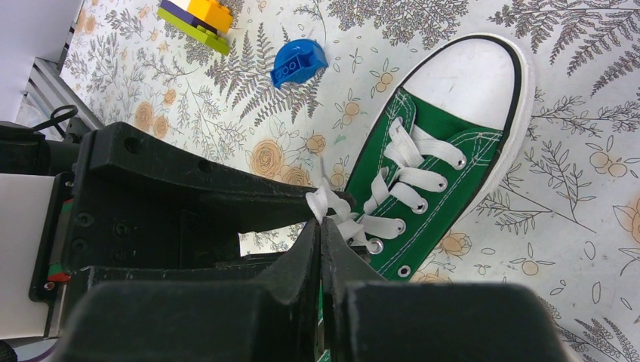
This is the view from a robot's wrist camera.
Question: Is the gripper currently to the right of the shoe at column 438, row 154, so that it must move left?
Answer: no

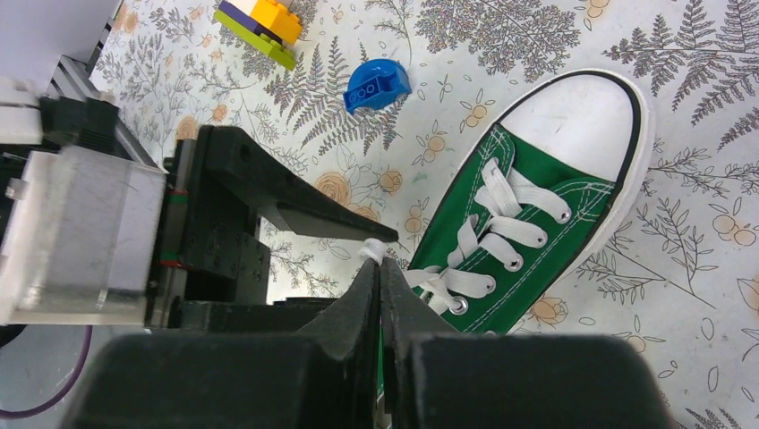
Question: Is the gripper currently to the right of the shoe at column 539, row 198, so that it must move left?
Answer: no

